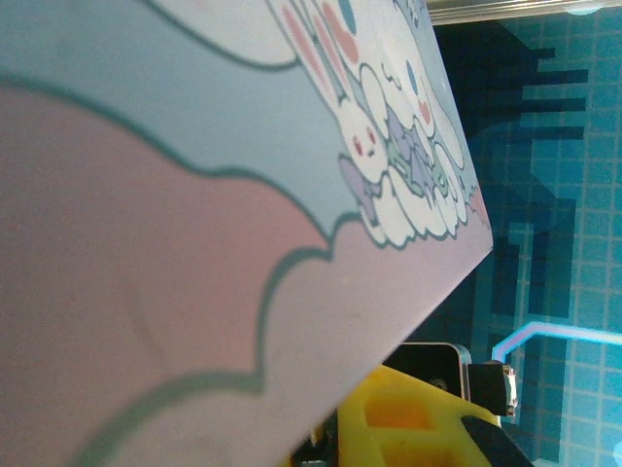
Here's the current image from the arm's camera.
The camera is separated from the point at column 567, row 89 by 22.2 inches.
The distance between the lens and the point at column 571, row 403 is 20.9 inches.
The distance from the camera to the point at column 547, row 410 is 21.2 inches.
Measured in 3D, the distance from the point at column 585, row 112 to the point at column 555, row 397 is 16.5 inches.
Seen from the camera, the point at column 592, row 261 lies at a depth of 21.1 inches.
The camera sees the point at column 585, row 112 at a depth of 21.8 inches.
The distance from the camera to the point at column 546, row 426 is 21.2 inches.
